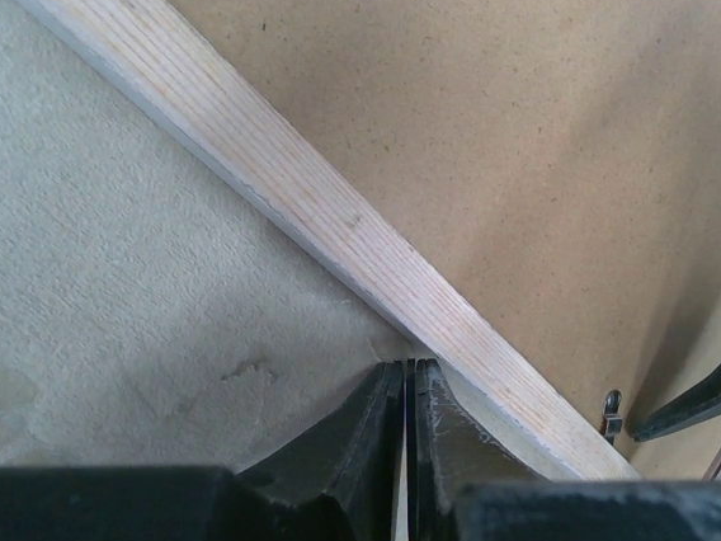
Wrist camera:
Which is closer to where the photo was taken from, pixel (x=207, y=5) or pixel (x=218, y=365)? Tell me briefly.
Pixel (x=207, y=5), by the look of it.
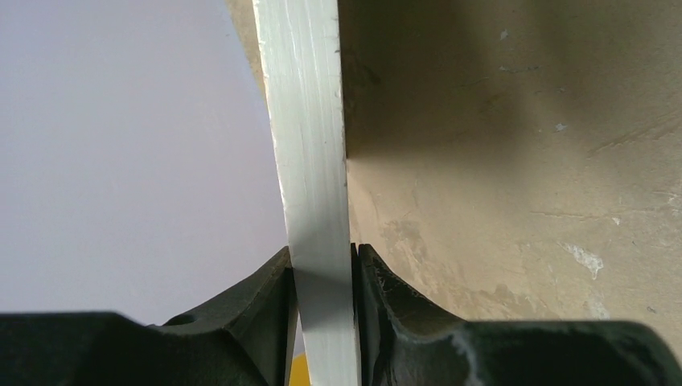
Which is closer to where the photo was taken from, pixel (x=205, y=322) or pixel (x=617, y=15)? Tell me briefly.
Pixel (x=205, y=322), by the look of it.
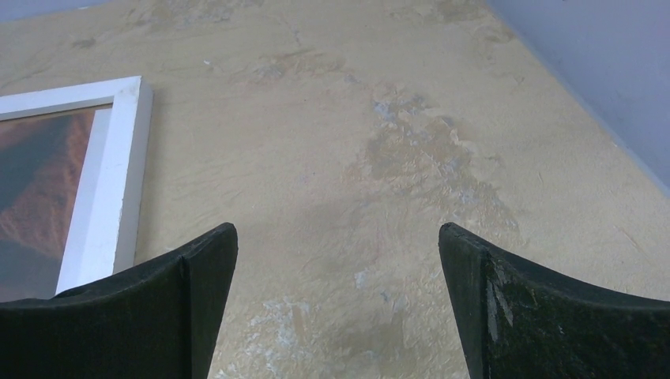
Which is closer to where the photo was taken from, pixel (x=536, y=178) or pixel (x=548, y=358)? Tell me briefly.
Pixel (x=548, y=358), by the look of it.
